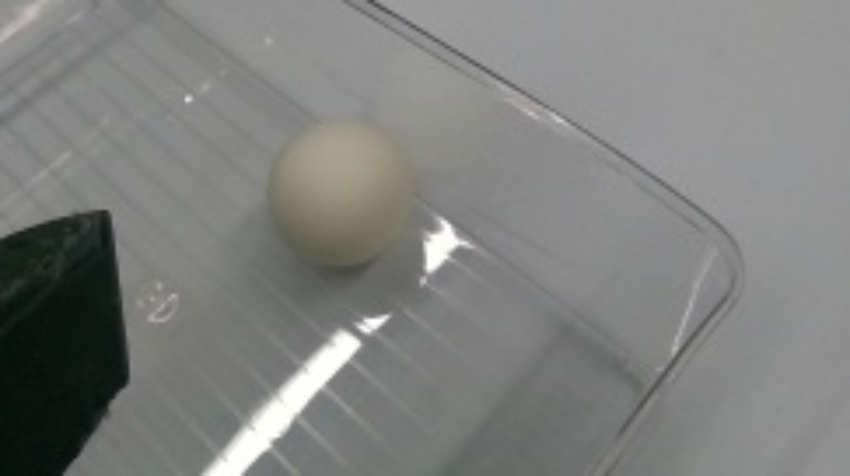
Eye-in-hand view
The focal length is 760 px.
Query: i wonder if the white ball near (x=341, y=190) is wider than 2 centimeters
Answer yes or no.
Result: yes
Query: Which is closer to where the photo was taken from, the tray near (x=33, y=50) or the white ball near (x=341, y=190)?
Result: The white ball is closer.
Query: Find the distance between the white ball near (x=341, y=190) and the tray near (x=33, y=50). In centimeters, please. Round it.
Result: I'd say 16 centimeters.
